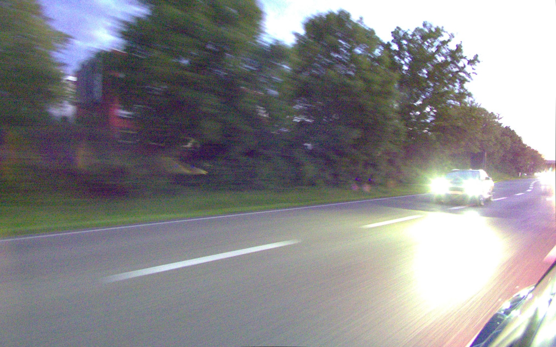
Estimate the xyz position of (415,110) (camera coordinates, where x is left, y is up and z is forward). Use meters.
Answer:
(-13.95, 5.63, 28.30)

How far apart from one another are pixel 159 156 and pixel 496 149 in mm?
60979

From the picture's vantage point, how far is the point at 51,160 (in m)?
10.3

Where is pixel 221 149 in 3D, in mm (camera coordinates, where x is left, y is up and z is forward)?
(3365, 1281, 18265)

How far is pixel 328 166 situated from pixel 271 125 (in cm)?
533

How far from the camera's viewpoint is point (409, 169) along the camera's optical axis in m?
26.8

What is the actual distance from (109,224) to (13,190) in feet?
17.4

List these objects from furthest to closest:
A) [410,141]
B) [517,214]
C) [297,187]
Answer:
[410,141]
[297,187]
[517,214]

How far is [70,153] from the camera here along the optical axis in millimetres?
10649

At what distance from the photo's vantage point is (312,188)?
58.6ft

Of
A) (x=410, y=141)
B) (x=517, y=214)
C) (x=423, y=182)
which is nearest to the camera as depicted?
(x=517, y=214)

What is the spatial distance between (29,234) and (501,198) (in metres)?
20.4

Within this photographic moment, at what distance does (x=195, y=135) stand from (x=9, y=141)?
21.3 feet

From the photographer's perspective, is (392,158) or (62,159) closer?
(62,159)

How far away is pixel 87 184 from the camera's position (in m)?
11.1

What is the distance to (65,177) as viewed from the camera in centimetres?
1054

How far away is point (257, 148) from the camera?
1645 centimetres

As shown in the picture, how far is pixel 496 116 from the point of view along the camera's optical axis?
50861mm

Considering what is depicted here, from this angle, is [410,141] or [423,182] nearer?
[423,182]

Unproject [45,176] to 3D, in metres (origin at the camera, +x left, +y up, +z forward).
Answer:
(8.19, -0.23, 10.30)

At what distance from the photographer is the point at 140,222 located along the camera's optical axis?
7.99m

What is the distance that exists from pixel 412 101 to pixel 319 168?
1944cm

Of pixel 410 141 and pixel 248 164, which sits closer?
pixel 248 164
